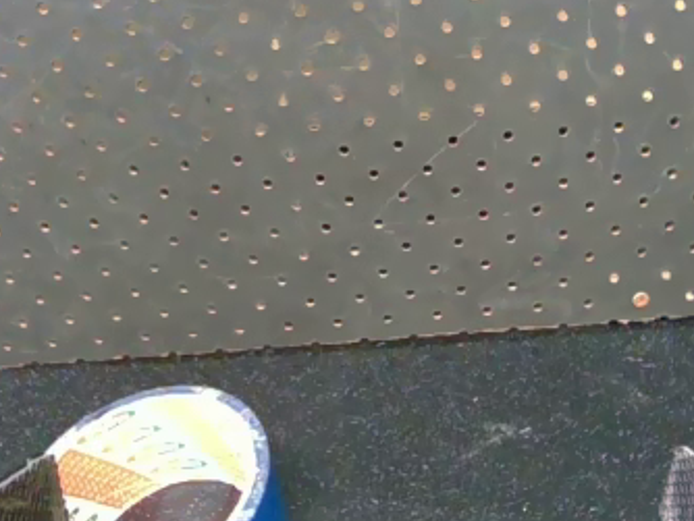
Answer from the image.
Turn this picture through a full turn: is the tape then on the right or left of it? left
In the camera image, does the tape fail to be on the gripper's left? no
